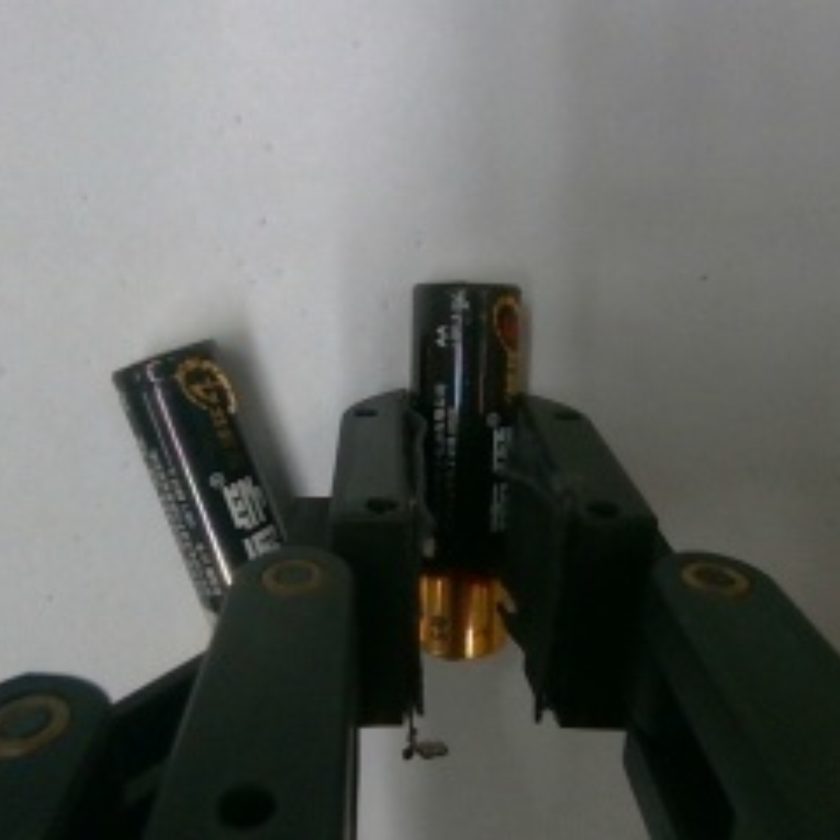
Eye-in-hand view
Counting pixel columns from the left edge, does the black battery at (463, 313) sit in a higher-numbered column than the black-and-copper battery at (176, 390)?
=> Yes.
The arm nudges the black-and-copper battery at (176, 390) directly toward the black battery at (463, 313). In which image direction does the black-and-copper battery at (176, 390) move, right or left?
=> Right.
